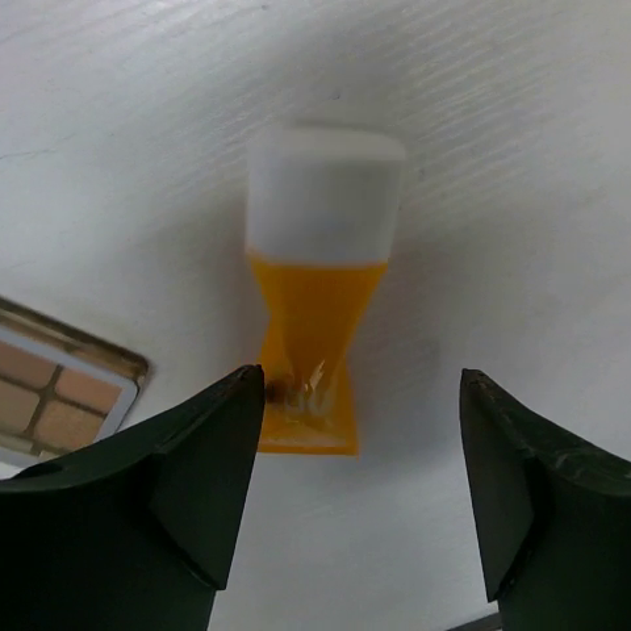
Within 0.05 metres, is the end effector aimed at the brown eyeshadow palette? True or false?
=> False
